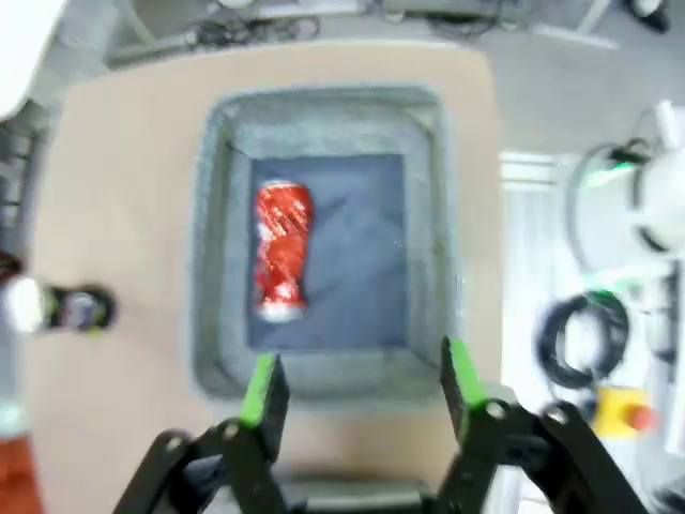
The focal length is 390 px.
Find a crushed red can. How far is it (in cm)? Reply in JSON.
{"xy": [284, 206], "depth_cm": 34.4}
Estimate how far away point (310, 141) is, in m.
0.389
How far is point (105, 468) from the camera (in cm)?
36.4
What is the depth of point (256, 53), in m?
0.426
